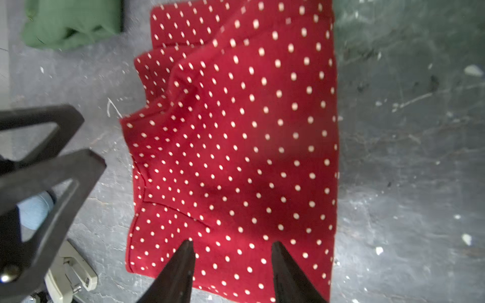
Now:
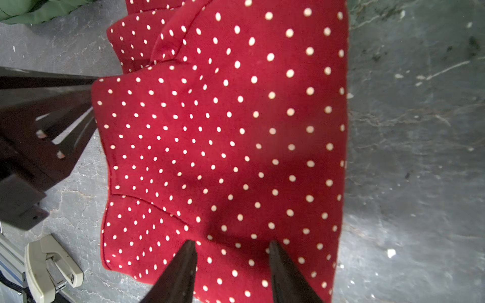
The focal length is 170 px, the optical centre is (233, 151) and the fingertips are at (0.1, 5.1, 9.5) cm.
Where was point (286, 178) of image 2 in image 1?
[292, 187]
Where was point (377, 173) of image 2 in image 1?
[365, 182]
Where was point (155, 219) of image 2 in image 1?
[180, 223]
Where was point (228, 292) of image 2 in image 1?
[244, 285]
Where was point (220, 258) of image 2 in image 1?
[237, 257]
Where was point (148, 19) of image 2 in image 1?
[171, 53]
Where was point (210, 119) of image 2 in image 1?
[228, 139]
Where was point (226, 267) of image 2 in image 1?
[242, 265]
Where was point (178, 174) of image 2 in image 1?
[201, 184]
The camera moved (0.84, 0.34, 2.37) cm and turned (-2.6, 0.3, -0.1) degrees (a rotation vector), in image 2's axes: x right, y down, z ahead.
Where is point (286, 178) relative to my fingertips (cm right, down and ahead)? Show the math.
Match in image 1: (292, 187)
Lens distortion: small
Corrected for the turn = (292, 187) rotated by (2.6, -0.3, 0.1) degrees = (290, 179)
Disparity in x = 290 - 286 = 4 px, too small to triangulate
Depth ~ 9.9 cm
Right of the camera = (x - centre x) * depth / focal length = (286 - 233) * 9.9 / 170 = 3.1 cm
Down from the camera = (y - centre y) * depth / focal length = (178 - 151) * 9.9 / 170 = 1.6 cm
From the fingertips = (right, down, depth) - fingertips = (3.1, 1.6, 9.9) - (0.1, 5.1, 9.5) = (3.0, -3.5, 0.4) cm
Is that point where the fingertips would close? no
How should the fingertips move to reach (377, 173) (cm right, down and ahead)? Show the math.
Match in image 1: (365, 182)
Lens distortion: small
Corrected for the turn = (365, 182) rotated by (2.6, -0.3, 0.1) degrees = (363, 174)
Disparity in x = 363 - 377 = -14 px
Pixels from centre = 363 - 233 = 130 px
Depth = (focal length * move right - pixels from centre * move ahead) / disparity = (170 * 0.84 - 130 * 2.37) / (-14) = (142.8 - 308.1) / (-14) = -165.3 / (-14) = 11.8 cm
Right of the camera = (x - centre x) * depth / focal length = (377 - 233) * 11.8 / 170 = 10.0 cm
Down from the camera = (y - centre y) * depth / focal length = (173 - 151) * 11.8 / 170 = 1.5 cm
From the fingertips = (right, down, depth) - fingertips = (10.0, 1.5, 11.8) - (0.1, 5.1, 9.5) = (9.9, -3.6, 2.3) cm
Is that point where the fingertips would close? no
